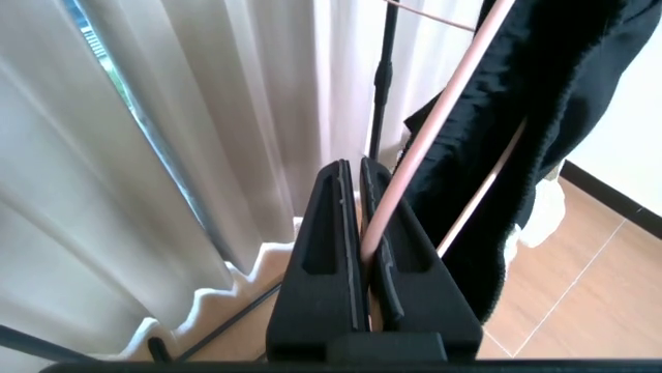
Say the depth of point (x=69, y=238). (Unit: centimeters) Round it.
68 cm
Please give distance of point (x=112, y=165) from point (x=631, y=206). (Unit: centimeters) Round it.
181 cm
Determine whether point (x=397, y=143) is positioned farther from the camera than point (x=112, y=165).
yes
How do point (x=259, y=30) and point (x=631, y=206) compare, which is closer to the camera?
point (x=259, y=30)
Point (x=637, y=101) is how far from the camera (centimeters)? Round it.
116 cm
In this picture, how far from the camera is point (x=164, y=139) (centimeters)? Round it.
68 cm
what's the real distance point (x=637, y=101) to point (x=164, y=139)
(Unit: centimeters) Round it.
150 cm
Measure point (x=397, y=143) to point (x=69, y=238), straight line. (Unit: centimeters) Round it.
113 cm
